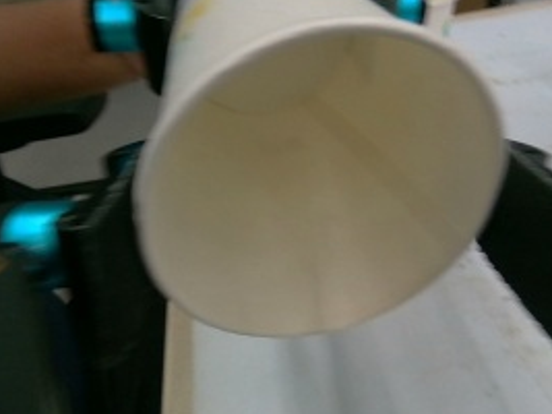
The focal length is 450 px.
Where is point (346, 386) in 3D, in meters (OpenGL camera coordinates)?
(0.030, -0.076, -0.194)

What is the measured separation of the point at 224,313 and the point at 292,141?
0.06 m

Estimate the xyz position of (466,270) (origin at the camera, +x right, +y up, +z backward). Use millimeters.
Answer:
(100, -33, -234)

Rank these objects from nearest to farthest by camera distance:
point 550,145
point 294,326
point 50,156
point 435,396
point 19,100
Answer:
1. point 294,326
2. point 435,396
3. point 550,145
4. point 19,100
5. point 50,156

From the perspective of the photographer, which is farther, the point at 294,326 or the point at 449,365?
the point at 449,365

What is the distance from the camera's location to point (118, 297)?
0.08 m

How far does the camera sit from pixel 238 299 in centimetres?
10.8

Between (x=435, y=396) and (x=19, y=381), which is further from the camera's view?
(x=435, y=396)

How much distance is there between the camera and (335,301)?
0.335ft

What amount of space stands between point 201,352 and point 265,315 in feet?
0.40

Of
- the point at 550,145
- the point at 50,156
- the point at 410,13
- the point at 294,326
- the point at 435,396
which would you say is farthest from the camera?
the point at 50,156

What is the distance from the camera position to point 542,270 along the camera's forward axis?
83mm

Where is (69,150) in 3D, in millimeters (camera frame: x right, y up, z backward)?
(-876, 242, -1912)

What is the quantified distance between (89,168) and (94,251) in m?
1.83

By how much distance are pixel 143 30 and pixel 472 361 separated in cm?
18.1

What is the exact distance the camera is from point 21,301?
0.203 feet

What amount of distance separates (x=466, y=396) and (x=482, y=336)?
0.03 meters

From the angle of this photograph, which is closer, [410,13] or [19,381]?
[19,381]

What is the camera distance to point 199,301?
9.8cm

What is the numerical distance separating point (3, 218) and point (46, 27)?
10.48 inches

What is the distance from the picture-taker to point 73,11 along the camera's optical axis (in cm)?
29.3

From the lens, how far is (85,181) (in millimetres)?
1677

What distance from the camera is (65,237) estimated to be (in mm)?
73
